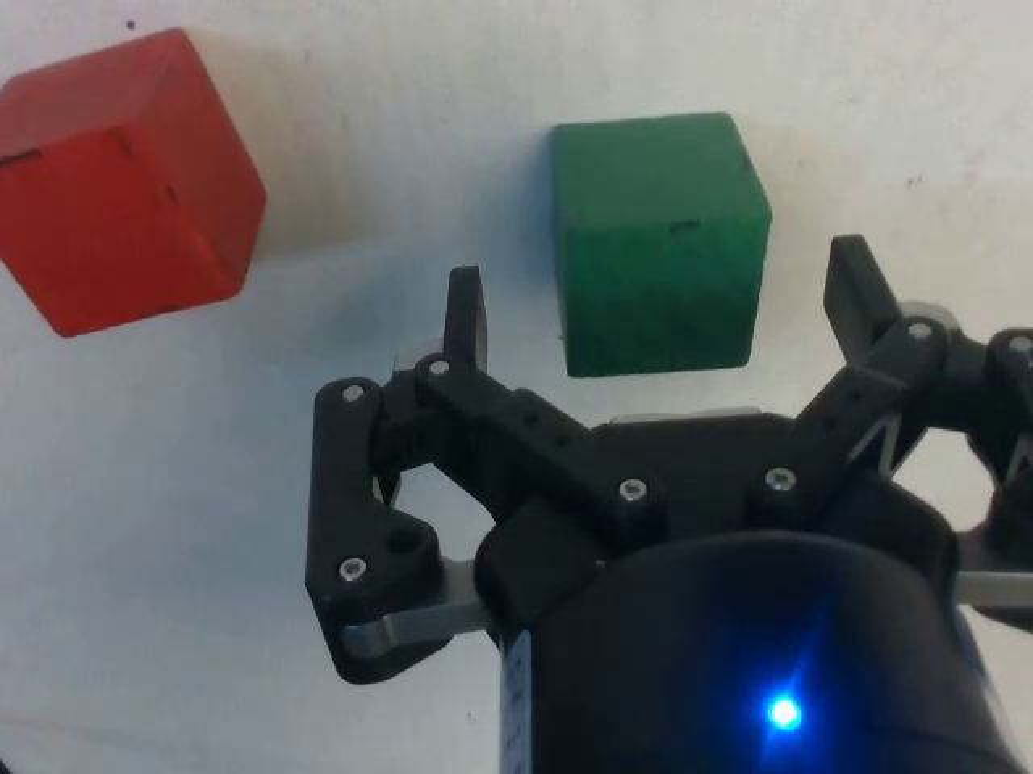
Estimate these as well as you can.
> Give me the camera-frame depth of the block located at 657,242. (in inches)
It's about 9.2 inches away.
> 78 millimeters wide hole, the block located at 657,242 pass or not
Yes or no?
yes
